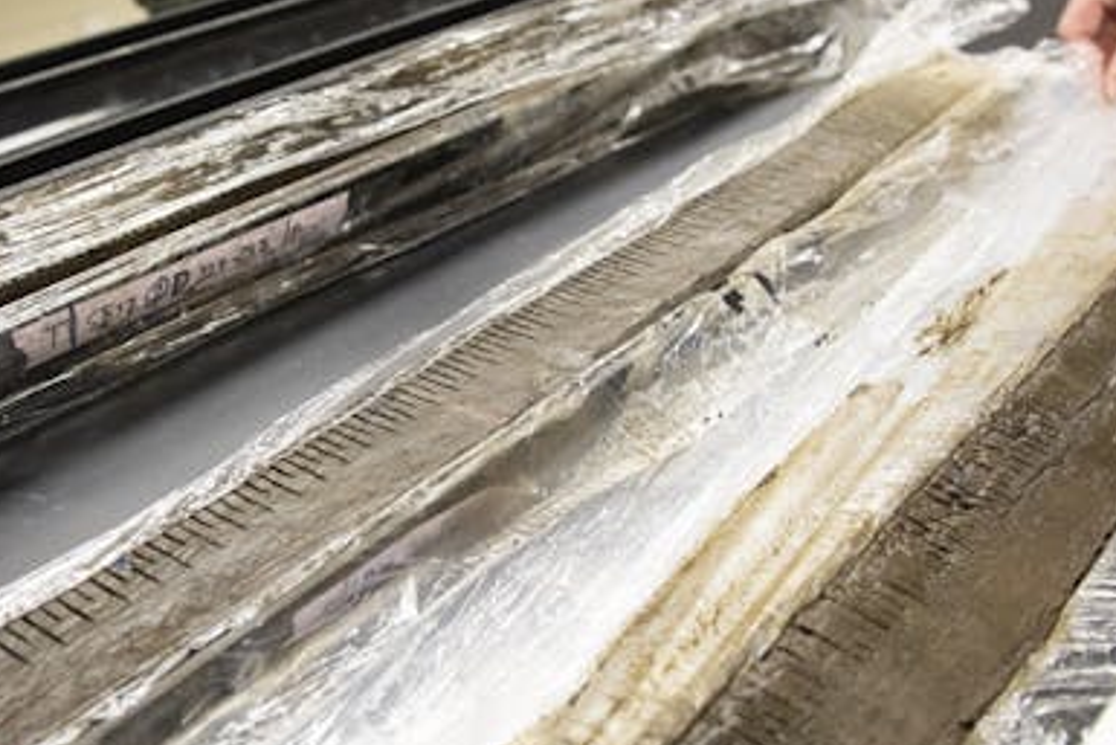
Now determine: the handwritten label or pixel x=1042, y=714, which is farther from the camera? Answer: handwritten label
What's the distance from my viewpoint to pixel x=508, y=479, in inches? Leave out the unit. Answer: 26.0
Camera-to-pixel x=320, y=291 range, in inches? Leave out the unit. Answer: 31.4
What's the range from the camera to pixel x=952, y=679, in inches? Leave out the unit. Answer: 22.0
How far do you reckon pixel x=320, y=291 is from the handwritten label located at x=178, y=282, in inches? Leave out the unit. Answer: 3.5
